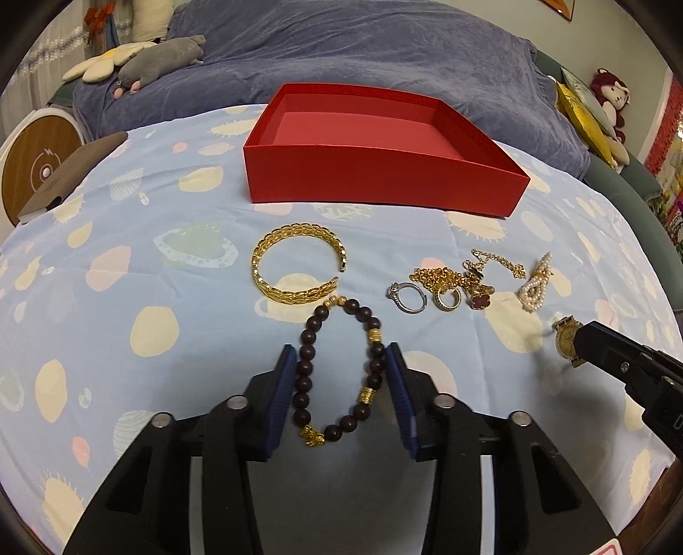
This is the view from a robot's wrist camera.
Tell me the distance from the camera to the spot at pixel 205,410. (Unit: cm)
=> 10.4
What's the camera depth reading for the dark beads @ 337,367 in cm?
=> 12.6
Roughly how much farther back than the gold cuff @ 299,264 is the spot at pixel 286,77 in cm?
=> 44.7
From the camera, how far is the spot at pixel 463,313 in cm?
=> 15.3
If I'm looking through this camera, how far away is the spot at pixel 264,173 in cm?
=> 17.1
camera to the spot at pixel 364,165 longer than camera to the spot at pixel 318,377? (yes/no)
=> yes
